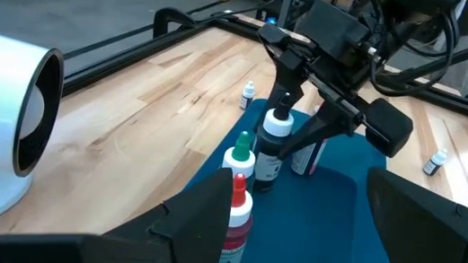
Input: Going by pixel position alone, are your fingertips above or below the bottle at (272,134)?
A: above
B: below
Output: B
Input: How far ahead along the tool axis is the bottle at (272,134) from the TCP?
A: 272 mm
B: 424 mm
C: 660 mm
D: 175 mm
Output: D
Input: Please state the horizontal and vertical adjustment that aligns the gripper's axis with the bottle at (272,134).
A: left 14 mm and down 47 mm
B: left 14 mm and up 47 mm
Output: A
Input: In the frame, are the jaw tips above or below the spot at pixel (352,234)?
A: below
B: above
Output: B
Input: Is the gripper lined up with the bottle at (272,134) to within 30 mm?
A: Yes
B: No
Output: B
